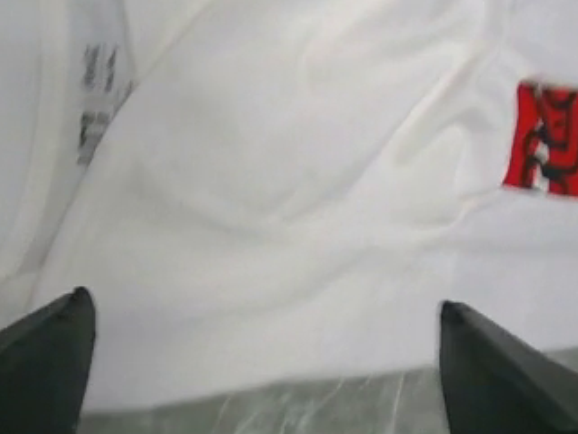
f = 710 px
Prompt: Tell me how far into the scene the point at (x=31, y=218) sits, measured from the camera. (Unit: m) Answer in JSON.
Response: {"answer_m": 0.279}

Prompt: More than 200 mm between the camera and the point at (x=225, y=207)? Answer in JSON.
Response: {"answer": true}

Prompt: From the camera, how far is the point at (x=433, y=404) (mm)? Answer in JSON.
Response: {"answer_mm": 444}

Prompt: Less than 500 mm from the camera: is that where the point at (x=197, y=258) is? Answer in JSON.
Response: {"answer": true}

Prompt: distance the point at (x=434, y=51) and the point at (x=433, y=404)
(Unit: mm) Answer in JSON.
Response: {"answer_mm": 218}

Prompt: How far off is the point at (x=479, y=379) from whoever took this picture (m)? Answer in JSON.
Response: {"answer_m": 0.115}

